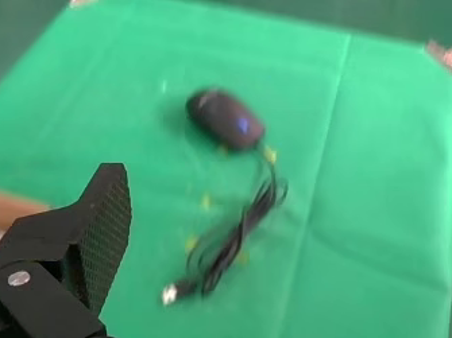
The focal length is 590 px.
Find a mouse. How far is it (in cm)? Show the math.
Location: (224, 116)
Edges: (198, 92), (254, 148)
Size in pixels = √((254 − 198)² + (148 − 92)²) = 79 px
True size ≈ 9.4 cm
Distance from the camera = focal length × true size / size in pixels = 590 × 9.4 / 79 = 70.2 cm
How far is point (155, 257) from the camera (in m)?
0.572
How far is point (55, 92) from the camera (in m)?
0.709
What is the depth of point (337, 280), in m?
0.566
